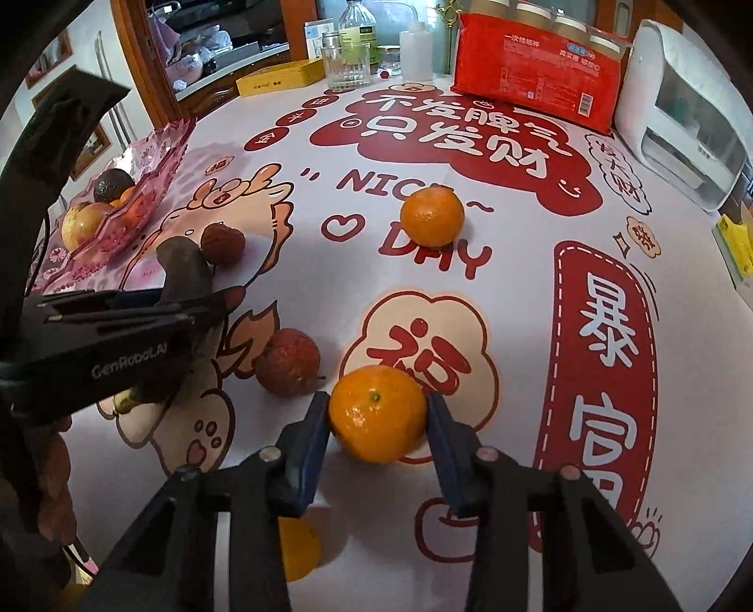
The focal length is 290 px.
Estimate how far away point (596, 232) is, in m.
0.182
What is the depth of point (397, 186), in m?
0.210
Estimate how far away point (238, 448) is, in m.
0.125
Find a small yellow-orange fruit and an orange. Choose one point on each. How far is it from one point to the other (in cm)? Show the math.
Small yellow-orange fruit: at (296, 551), depth ≈ 8.2 cm
Orange: at (376, 423), depth ≈ 9.7 cm
Gap across the image ≈ 6.1 cm
Depth gap = 9.7 - 8.2 = 1.5 cm
Straight-line distance = sqrt(gap across the image^2 + depth gap^2) = sqrt(6.1^2 + 1.5^2) = 6.3 cm
